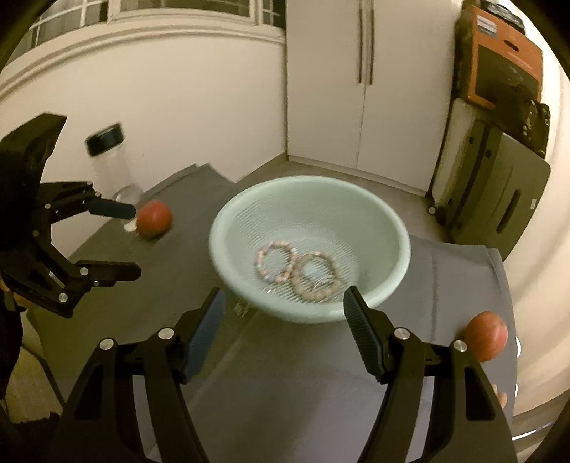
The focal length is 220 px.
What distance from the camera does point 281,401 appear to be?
152 millimetres

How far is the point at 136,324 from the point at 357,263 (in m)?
0.28

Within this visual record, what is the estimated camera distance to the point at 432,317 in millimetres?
202

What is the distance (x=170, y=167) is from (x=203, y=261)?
0.66 metres

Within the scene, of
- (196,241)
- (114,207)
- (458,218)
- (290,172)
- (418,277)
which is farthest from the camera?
(290,172)

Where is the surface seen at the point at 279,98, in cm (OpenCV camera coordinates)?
(-2.0, -88.3, 119.9)

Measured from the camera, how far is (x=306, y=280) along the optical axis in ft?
0.82

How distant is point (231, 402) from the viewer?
0.15 metres

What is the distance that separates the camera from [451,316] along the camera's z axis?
7.78 inches

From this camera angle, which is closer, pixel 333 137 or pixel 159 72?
pixel 159 72

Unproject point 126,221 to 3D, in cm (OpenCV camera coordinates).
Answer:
(-27.6, -2.6, 31.4)

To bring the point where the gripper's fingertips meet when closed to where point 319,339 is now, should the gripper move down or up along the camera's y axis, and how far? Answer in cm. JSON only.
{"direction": "down", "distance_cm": 6.6}

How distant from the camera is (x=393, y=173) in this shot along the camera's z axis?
3.918ft

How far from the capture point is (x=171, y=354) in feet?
0.21

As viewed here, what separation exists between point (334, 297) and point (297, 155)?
4.579 ft

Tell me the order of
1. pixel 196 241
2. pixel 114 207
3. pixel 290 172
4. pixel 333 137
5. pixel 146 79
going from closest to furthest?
pixel 114 207 → pixel 196 241 → pixel 146 79 → pixel 333 137 → pixel 290 172

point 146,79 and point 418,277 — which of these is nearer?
point 418,277

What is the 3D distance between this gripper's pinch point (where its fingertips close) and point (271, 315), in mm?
104

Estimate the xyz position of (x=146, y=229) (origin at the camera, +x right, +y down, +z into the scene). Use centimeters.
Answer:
(-21.2, -1.1, 29.5)

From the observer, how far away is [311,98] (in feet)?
3.77

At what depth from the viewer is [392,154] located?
1123 mm

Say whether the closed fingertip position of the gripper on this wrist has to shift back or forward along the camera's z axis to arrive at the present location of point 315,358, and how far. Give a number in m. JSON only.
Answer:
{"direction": "forward", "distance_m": 0.054}

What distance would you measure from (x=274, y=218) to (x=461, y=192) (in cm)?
95.0

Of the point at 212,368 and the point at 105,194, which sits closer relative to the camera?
the point at 212,368

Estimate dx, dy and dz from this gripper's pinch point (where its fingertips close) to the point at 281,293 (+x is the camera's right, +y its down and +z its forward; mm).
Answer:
(-2, 27, 109)

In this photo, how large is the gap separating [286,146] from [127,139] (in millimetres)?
1148

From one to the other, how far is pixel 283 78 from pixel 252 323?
1432mm
